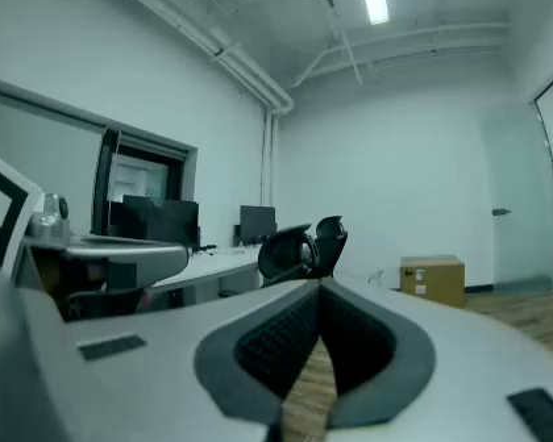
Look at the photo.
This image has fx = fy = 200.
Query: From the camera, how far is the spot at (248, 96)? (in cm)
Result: 255.2
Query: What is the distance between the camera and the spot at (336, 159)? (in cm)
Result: 268.4
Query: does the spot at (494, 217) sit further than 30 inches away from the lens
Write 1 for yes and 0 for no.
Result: 1
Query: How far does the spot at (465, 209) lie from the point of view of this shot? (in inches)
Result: 69.1
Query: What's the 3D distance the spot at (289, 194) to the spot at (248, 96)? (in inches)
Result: 63.4
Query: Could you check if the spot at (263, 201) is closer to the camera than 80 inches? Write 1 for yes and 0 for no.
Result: 0
